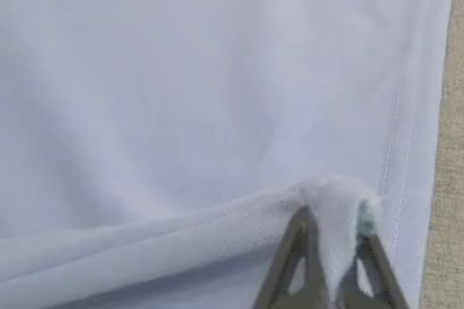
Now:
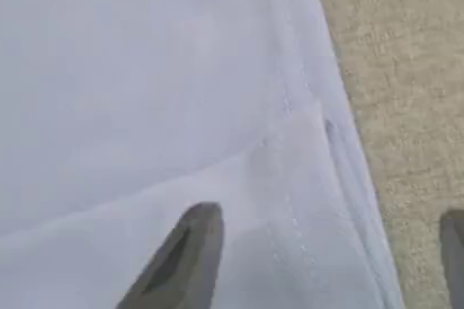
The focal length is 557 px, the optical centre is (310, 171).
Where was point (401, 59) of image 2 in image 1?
out of view
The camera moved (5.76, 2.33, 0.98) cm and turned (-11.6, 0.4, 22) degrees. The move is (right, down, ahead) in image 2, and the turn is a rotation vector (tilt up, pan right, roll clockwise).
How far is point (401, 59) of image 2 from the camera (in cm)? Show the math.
Same point in image 1: out of view, so can't triangulate
Depth ≈ 15.0 cm
